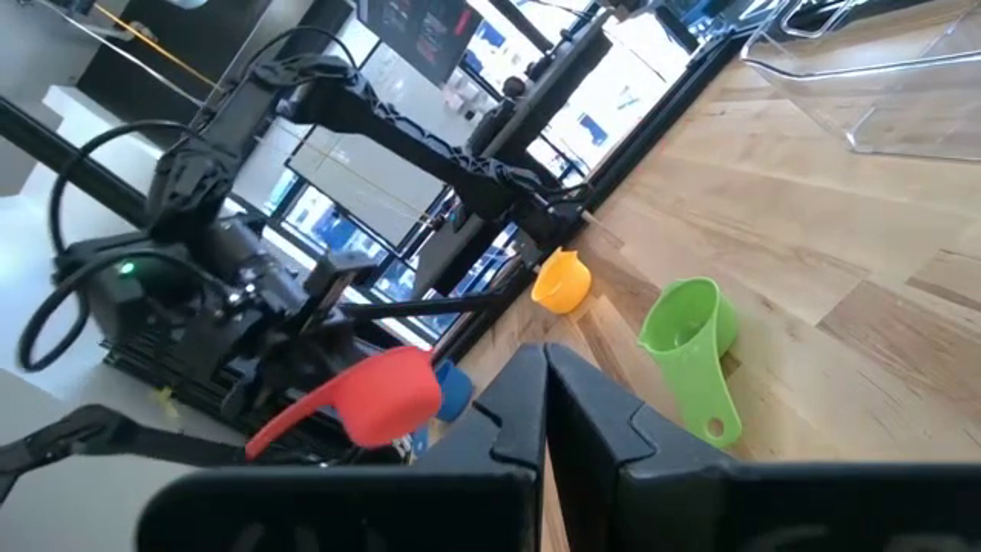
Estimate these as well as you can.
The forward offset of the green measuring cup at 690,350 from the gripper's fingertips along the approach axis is 7.4 inches.
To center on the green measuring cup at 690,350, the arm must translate right.
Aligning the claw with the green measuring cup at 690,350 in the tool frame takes 4.3 inches right and 3.9 inches down.
